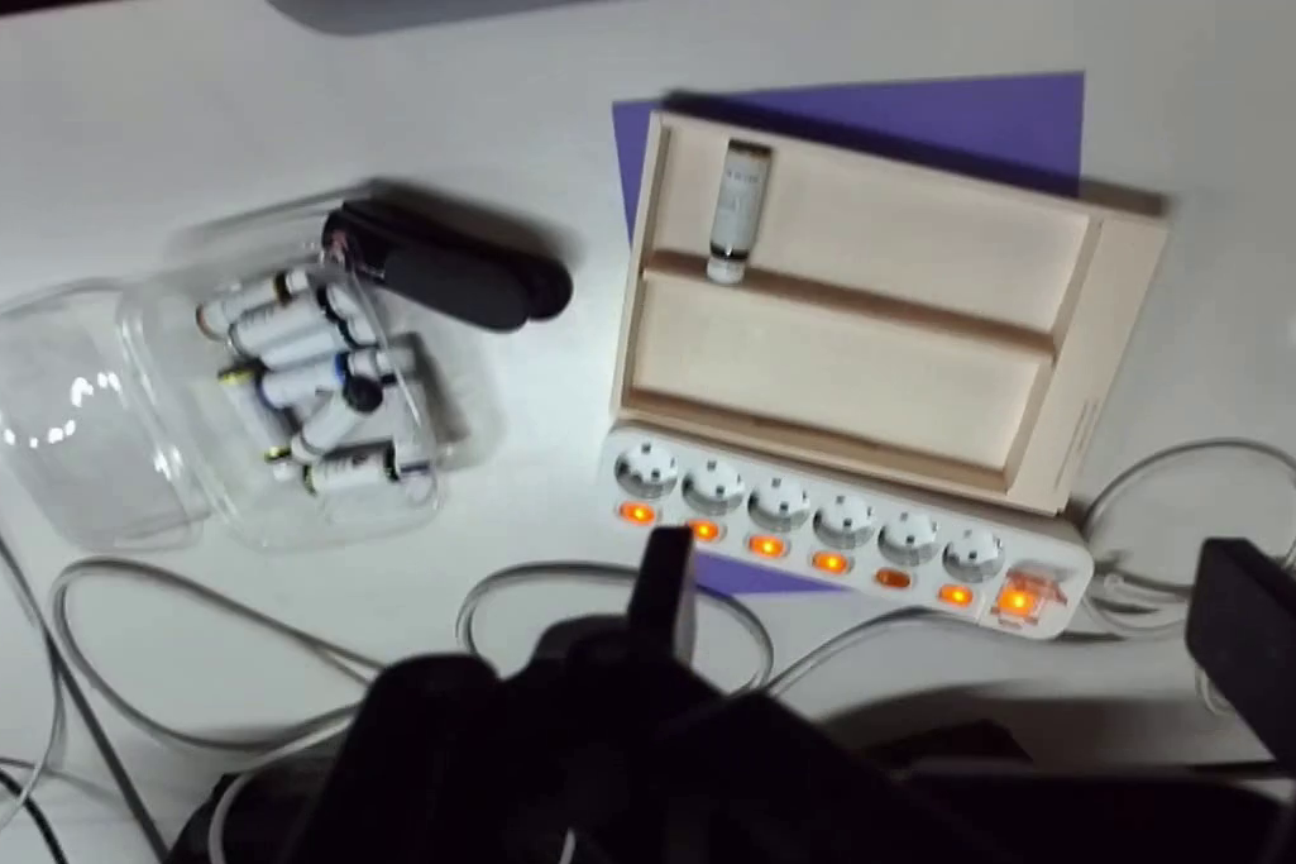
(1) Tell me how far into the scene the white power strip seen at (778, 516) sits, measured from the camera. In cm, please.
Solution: Approx. 59.0 centimeters
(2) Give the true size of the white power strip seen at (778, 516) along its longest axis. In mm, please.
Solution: Approx. 312 millimeters
